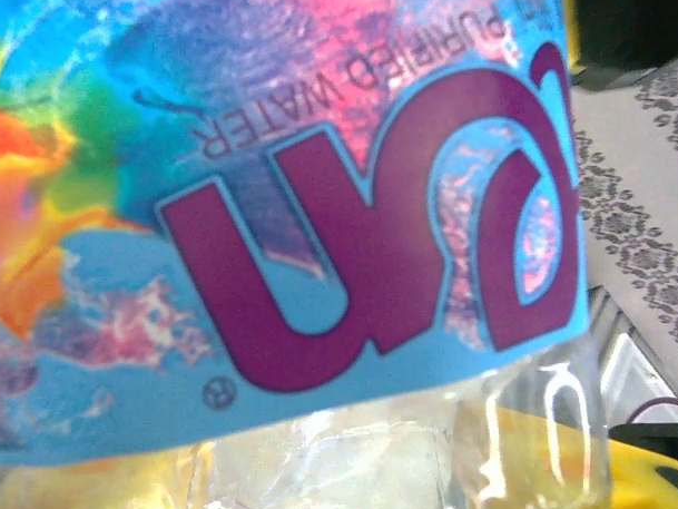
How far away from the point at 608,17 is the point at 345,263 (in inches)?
4.76

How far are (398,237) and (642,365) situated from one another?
2.305 feet

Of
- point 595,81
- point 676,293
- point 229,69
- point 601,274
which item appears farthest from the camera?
point 601,274

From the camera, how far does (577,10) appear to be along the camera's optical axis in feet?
0.41

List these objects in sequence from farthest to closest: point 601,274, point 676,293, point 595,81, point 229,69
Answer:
1. point 601,274
2. point 676,293
3. point 595,81
4. point 229,69

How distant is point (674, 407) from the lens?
601 millimetres

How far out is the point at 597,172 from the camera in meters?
0.56

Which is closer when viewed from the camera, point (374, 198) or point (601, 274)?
point (374, 198)

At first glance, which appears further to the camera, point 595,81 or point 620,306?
point 620,306

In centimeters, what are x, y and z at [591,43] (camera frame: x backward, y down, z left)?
(-12.5, -6.0, -7.2)

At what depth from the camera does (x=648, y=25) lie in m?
0.12

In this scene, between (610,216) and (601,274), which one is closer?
(610,216)

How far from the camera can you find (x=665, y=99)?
1.586ft

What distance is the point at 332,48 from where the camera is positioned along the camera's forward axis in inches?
2.05

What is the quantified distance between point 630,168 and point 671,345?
0.865 ft

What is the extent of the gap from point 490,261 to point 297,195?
0.089 feet

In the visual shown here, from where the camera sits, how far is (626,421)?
0.54 metres

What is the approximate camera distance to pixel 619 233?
1.900ft

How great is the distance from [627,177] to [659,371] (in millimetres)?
286

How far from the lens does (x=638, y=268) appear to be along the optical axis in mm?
587

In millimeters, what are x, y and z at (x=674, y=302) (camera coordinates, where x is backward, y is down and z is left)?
(-578, 63, -441)

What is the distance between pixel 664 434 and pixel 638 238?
1.009ft

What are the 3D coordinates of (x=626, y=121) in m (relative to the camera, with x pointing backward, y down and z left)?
(-0.516, -0.155, -0.337)
